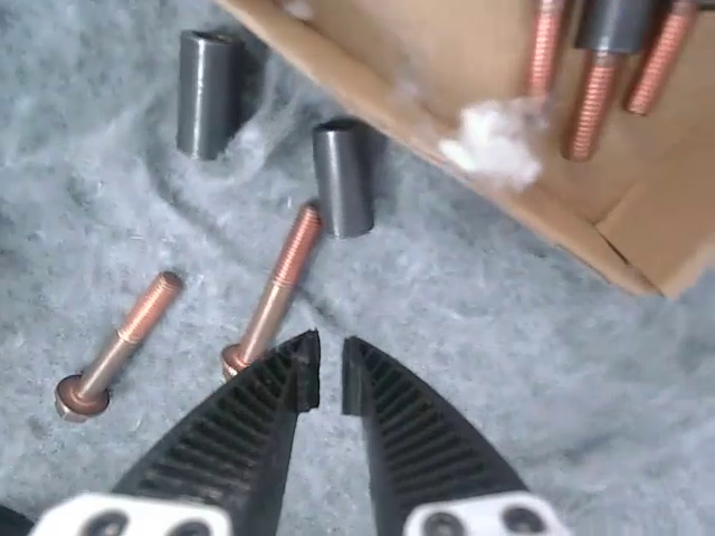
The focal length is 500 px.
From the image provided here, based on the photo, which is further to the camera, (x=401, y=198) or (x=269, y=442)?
(x=401, y=198)

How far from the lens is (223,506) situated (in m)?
0.078

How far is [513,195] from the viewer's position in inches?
5.39

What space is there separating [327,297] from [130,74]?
0.099m

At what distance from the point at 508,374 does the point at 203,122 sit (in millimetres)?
145

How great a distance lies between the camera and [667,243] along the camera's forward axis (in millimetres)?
153

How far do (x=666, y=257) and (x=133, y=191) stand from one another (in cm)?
17.5

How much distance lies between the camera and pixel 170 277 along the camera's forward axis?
18.7 cm

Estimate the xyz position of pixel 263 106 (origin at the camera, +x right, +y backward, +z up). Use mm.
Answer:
(-34, -163, 52)

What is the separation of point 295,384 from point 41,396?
0.520 feet

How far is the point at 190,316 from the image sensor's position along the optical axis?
193mm

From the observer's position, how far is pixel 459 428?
95 millimetres

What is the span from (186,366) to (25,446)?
3.56 inches

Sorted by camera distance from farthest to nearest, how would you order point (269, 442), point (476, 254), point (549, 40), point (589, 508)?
point (589, 508) > point (476, 254) > point (549, 40) > point (269, 442)

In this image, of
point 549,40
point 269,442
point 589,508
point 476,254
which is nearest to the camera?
point 269,442

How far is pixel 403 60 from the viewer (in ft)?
0.515

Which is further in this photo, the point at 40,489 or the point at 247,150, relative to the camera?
the point at 40,489

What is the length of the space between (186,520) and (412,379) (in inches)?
2.12

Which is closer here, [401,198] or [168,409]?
[401,198]

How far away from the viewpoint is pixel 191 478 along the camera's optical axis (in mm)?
82

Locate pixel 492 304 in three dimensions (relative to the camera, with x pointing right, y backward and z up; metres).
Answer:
(0.046, -0.187, -0.013)

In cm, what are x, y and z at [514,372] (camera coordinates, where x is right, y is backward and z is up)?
(5.8, -19.9, -4.1)

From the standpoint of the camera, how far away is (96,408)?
8.19 inches
